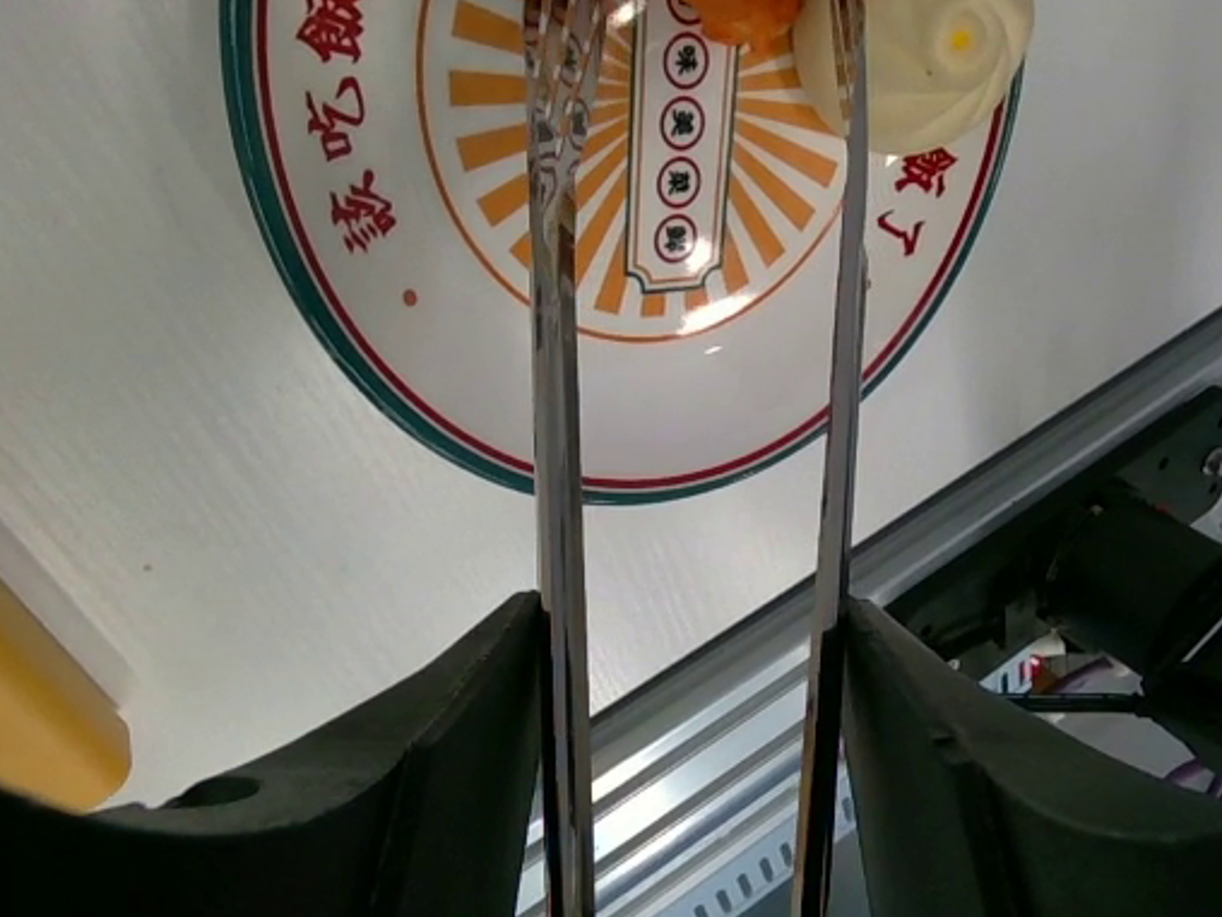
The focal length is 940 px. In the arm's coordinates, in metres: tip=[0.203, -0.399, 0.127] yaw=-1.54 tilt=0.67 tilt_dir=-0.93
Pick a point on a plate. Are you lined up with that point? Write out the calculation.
Plate: pixel (371, 20)
Spot straight below the gripper: (474, 405)
Offset right in the picture ≈ -0.010 m
Offset up in the picture ≈ 0.081 m
Picture right, in the arm's axes = (cos(yaw), sin(yaw)) = (cos(-1.54), sin(-1.54)) = (0.031, -1.000)
Picture up, in the arm's axes = (-sin(yaw), cos(yaw)) = (1.000, 0.031)
Move = offset right * picture right + offset up * picture up = -0.010 * (0.031, -1.000) + 0.081 * (1.000, 0.031) = (0.081, 0.013) m
New position = tip + move = (0.203, -0.399) + (0.081, 0.013) = (0.284, -0.386) m
Length of the move = sqrt(0.081^2 + 0.013^2) = 0.082 m
Lined up (within 0.02 m)? 0.082 >= 0.02, so no
